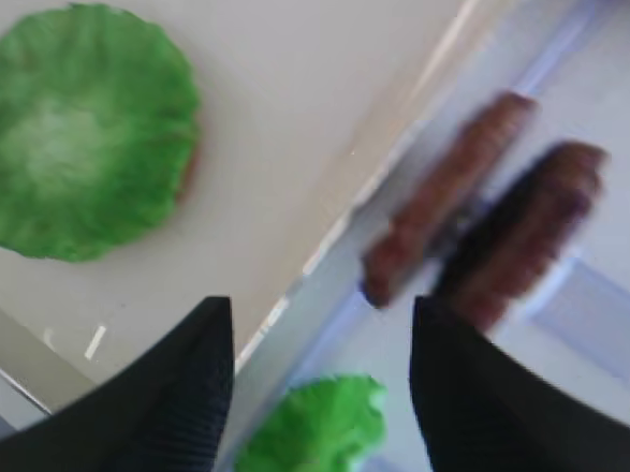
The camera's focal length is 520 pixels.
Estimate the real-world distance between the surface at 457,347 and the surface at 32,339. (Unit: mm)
248 mm
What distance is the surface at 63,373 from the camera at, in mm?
266 mm
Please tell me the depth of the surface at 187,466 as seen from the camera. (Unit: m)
0.089 m
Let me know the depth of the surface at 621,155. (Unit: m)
0.228 m
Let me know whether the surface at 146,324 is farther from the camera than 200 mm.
Yes
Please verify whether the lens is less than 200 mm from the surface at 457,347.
Yes
